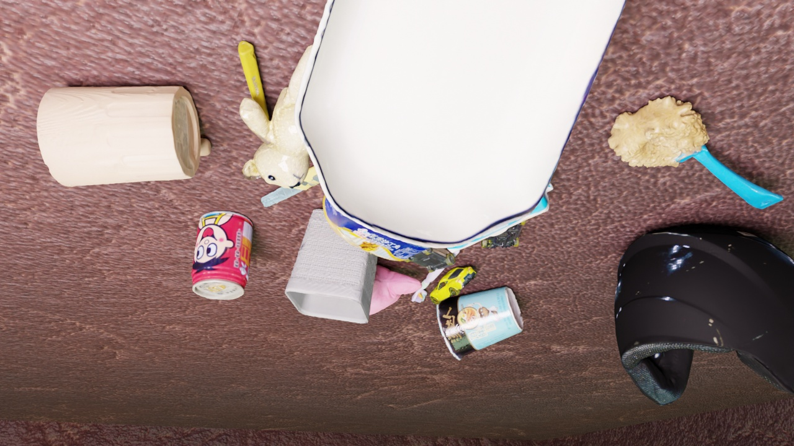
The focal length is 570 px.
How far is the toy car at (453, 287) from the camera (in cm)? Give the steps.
Edges: (433, 303), (471, 266)
Physical span parallel to the image plane ≈ 8.2 cm
Span in pixels = √((471 − 433)² + (303 − 266)²) = 53 px
Distance from the camera = focal length × physical span / span in pixels = 570 × 8.2 / 53 = 88.2 cm
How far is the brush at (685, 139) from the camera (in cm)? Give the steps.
Edges: (608, 139), (782, 198)
Physical span parallel to the image plane ≈ 18.9 cm
Span in pixels = √((782 − 608)² + (198 − 139)²) = 184 px
Distance from the camera = focal length × physical span / span in pixels = 570 × 18.9 / 184 = 58.5 cm
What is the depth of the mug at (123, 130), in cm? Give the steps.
Edges: (38, 145), (209, 141)
Physical span parallel to the image plane ≈ 15.2 cm
Span in pixels = √((209 − 38)² + (145 − 141)²) = 171 px
Distance from the camera = focal length × physical span / span in pixels = 570 × 15.2 / 171 = 50.7 cm
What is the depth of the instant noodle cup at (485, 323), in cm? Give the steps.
Edges: (441, 334), (516, 300)
Physical span parallel to the image plane ≈ 13.9 cm
Span in pixels = √((516 − 441)² + (334 − 300)²) = 82 px
Distance from the camera = focal length × physical span / span in pixels = 570 × 13.9 / 82 = 96.6 cm
